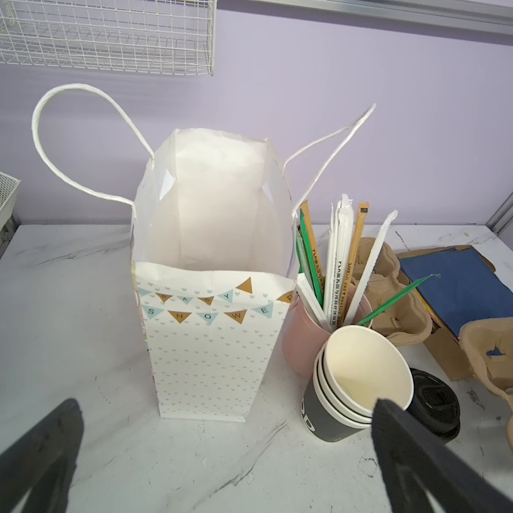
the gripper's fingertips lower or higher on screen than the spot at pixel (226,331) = lower
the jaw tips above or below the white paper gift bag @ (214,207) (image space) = below
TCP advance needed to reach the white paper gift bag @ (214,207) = 325 mm
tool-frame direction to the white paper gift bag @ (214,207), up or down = down
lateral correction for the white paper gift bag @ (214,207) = left
